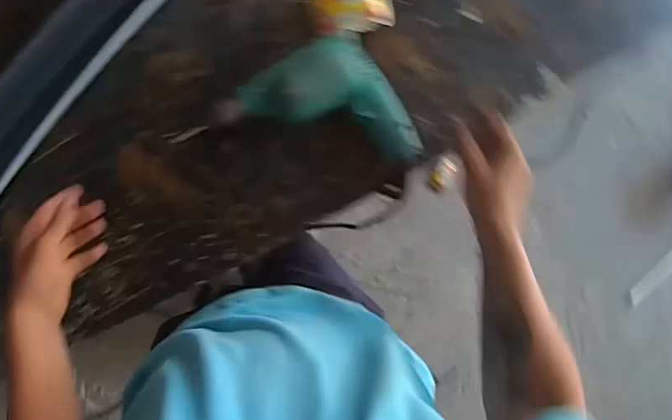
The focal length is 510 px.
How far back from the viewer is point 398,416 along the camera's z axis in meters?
0.29

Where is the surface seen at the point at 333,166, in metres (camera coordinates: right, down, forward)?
(-0.002, -0.049, 0.579)

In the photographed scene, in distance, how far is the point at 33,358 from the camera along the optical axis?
14.68 inches

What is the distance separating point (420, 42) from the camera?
0.60 m

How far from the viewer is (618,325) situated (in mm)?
1549

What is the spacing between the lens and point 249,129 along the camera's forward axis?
557 millimetres

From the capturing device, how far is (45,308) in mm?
405

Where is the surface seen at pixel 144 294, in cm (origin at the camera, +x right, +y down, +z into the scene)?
(-21.6, 9.7, 54.9)

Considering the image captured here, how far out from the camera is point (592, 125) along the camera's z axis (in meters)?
1.39

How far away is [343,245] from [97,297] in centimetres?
89.1

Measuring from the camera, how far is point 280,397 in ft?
1.03

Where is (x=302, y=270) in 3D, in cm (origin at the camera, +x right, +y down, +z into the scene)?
(-4.2, 7.6, 64.1)

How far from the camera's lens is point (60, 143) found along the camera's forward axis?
0.52 meters
